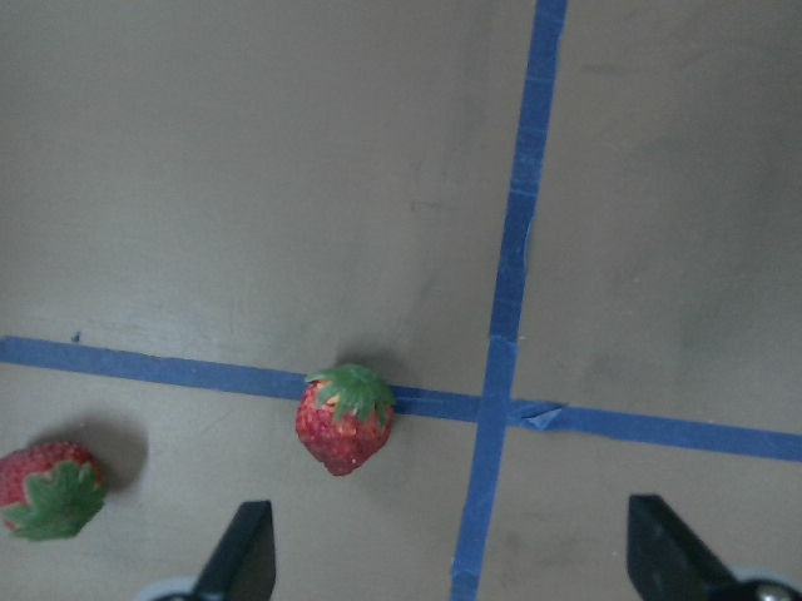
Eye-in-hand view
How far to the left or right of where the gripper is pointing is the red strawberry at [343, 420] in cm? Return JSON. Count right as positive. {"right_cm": -3.0}
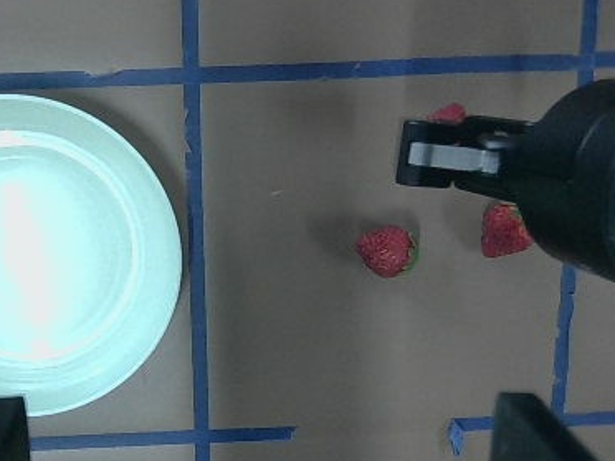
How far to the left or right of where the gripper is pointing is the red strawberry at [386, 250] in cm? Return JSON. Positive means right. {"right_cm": 8.9}
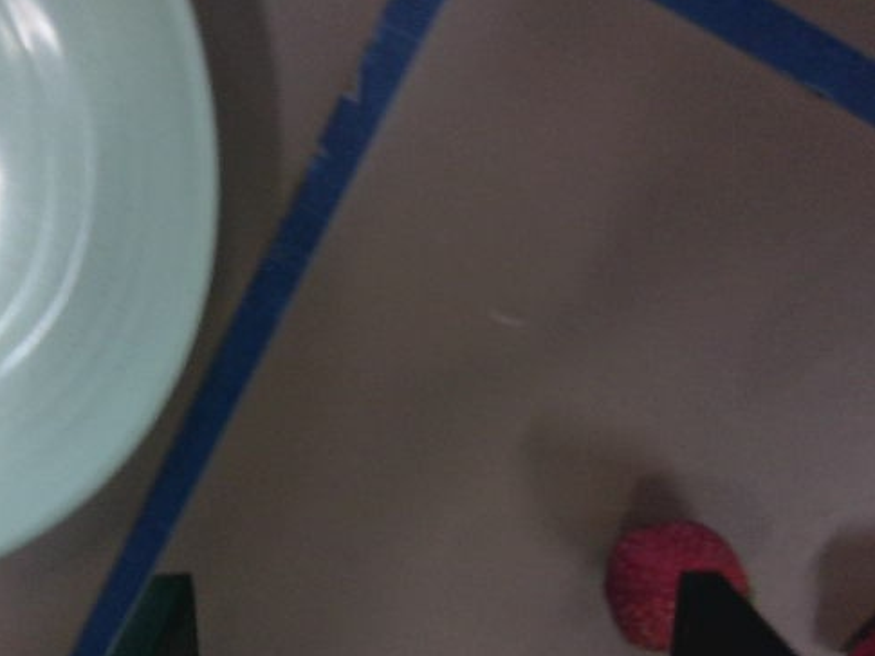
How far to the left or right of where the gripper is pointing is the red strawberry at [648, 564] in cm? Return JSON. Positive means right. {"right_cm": 4.9}
